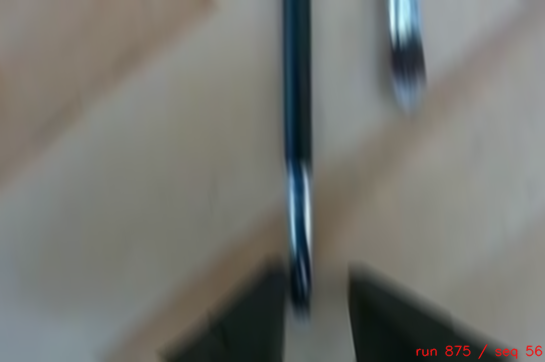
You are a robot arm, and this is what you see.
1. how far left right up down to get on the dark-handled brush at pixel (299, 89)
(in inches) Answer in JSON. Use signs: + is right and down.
{"right_in": -0.2, "down_in": -1.9}
